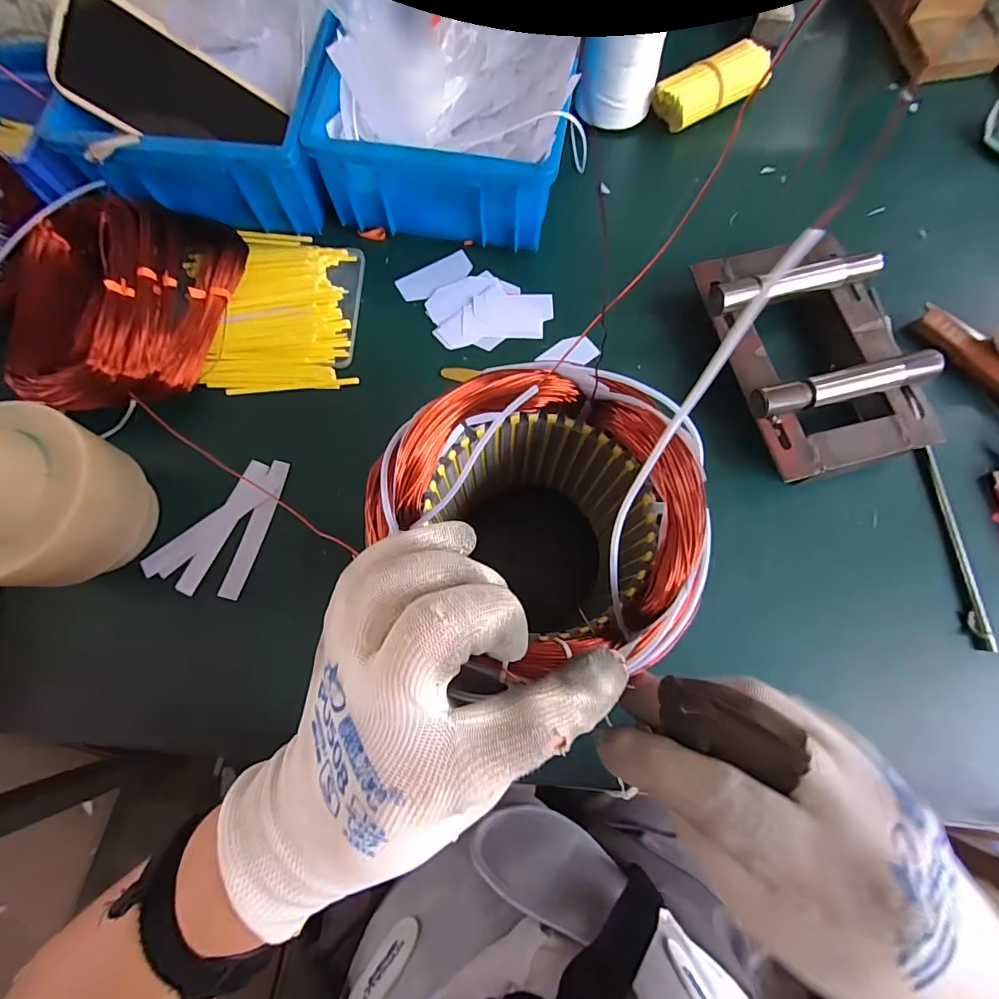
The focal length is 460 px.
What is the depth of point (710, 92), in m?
0.43
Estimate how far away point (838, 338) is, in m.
0.34
